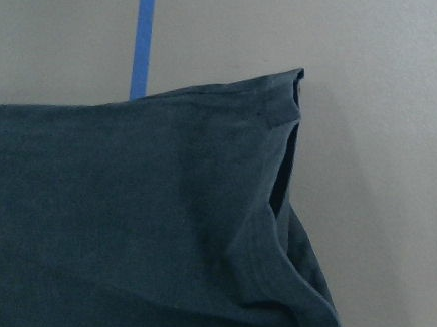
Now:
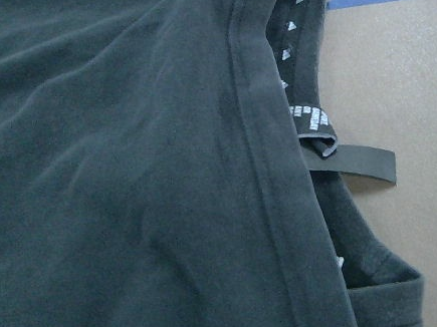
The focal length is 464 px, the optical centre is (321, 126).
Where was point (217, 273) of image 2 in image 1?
out of view
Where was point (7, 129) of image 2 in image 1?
out of view
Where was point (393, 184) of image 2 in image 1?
out of view
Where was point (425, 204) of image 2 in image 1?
out of view
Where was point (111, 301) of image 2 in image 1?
out of view
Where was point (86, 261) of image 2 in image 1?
out of view
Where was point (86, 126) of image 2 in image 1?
out of view
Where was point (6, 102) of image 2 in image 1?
out of view
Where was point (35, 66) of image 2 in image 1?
out of view
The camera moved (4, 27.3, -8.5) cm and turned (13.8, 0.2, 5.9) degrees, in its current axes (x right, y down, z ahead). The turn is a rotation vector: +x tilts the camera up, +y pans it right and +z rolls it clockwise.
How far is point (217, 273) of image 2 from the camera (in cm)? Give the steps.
Same point in image 1: out of view, so can't triangulate
Estimated depth: about 18.4 cm
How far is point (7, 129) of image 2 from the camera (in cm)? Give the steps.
Same point in image 1: out of view, so can't triangulate
Estimated depth: about 23.0 cm
